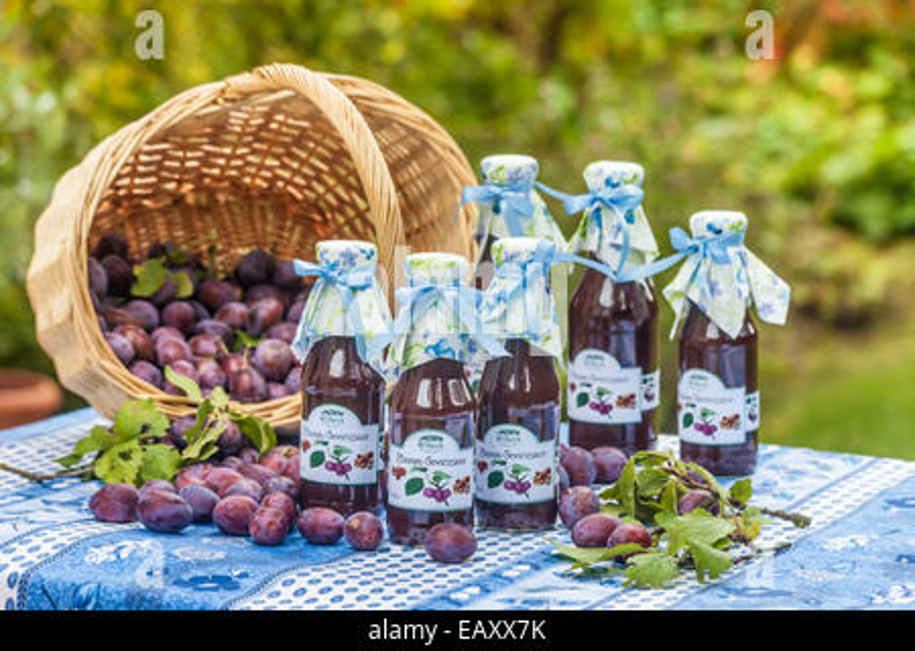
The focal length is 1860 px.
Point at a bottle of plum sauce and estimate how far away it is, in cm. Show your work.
Pixel: (519, 397)
Opposite edges: (517, 529), (523, 239)
Apparent size = sqrt((523 - 517)^2 + (529 - 239)^2) = 290 px
Actual size: about 18.7 cm
Distance from the camera = focal length * actual size / apparent size = 1860 * 18.7 / 290 = 119.9 cm
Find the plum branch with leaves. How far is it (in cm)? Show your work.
Pixel: (676, 523)
Opposite edges: (552, 542), (808, 517)
Apparent size = sqrt((808 - 552)^2 + (542 - 517)^2) = 257 px
Actual size: about 16.4 cm
Distance from the camera = focal length * actual size / apparent size = 1860 * 16.4 / 257 = 118.7 cm
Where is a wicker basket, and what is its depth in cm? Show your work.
Pixel: (240, 200)
Opposite edges: (29, 285), (440, 127)
Apparent size = sqrt((440 - 29)^2 + (285 - 127)^2) = 440 px
Actual size: about 35.5 cm
Distance from the camera = focal length * actual size / apparent size = 1860 * 35.5 / 440 = 150.1 cm
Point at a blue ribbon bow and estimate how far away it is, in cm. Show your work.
Pixel: (535, 275)
Opposite edges: (505, 302), (574, 255)
Apparent size = sqrt((574 - 505)^2 + (302 - 255)^2) = 83 px
Actual size: about 5.3 cm
Distance from the camera = focal length * actual size / apparent size = 1860 * 5.3 / 83 = 118.8 cm
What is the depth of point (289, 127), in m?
1.527
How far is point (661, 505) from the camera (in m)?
1.187
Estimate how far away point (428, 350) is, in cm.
116.4
